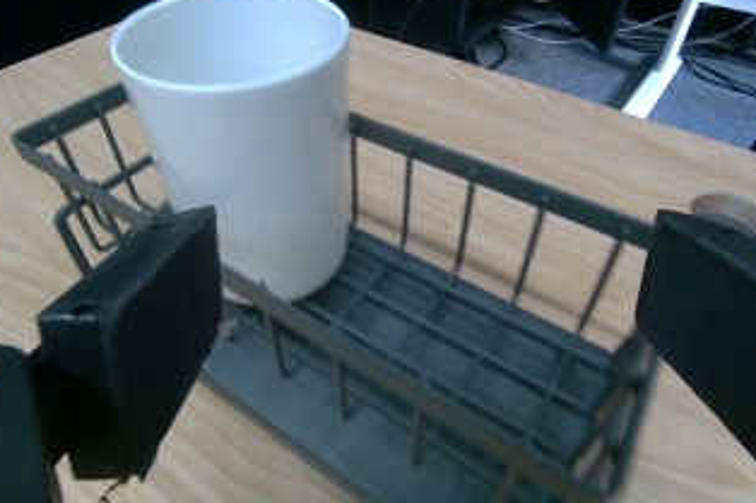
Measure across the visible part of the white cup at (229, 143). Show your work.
True span: about 6.3 cm
Edge pixels: (150, 143), (347, 143)
Apparent span = 347 - 150 = 197 px
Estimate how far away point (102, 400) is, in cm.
6.2
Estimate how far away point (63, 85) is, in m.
0.430
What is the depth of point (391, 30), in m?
1.523
